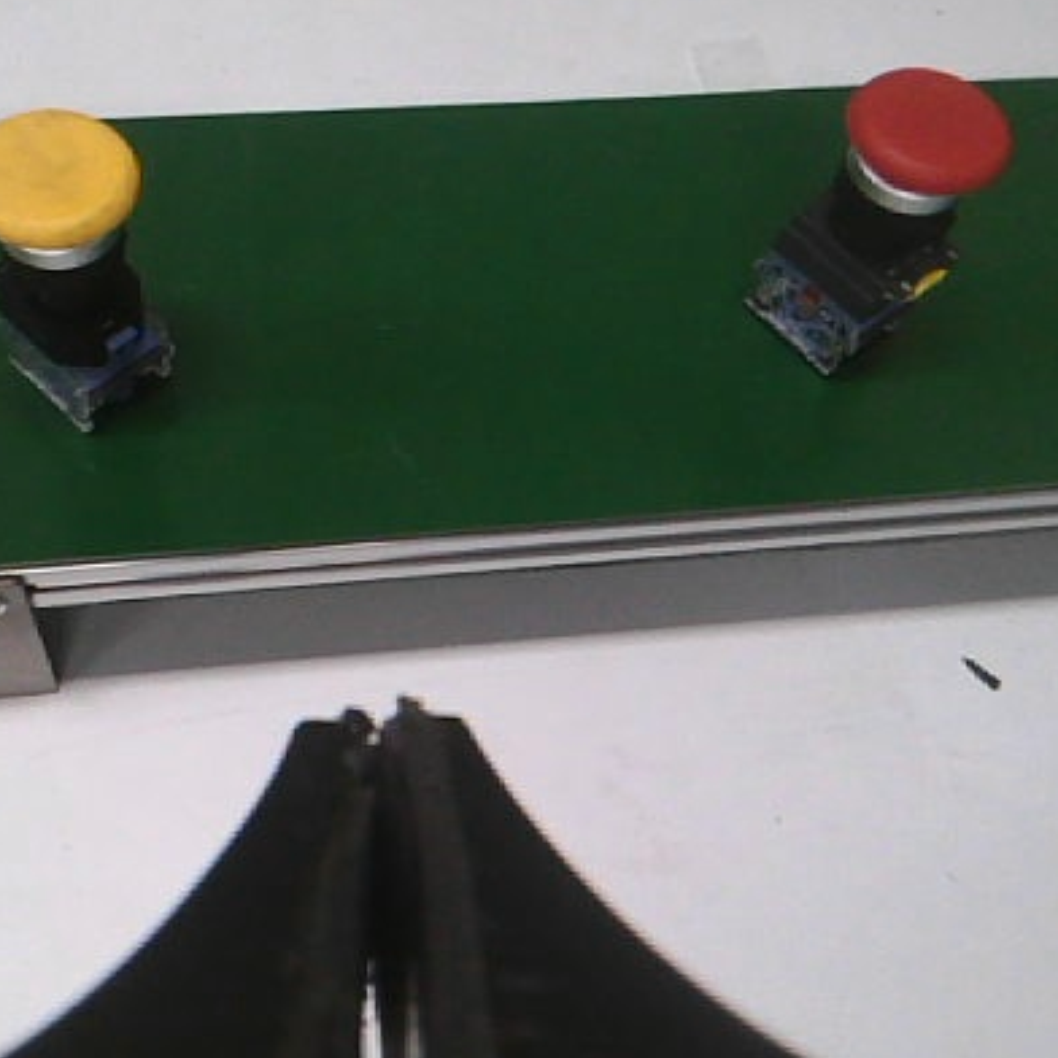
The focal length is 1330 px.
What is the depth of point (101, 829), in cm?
36.6
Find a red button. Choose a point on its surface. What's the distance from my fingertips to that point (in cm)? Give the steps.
Where the fingertips would meet: pixel (373, 884), depth ≈ 11.6 cm
Red button: pixel (929, 130), depth ≈ 31.9 cm
Forward = object depth − fingertip depth = 31.9 − 11.6 = 20.3 cm
Right of the fingertips ≈ 13.2 cm
Down from the fingertips ≈ -12.2 cm
Total distance = √(forward² + right² + down²) = √(20.3² + 13.2² + (-12.2)²) = 27.1 cm
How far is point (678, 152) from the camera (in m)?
0.411
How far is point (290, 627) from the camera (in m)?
0.402
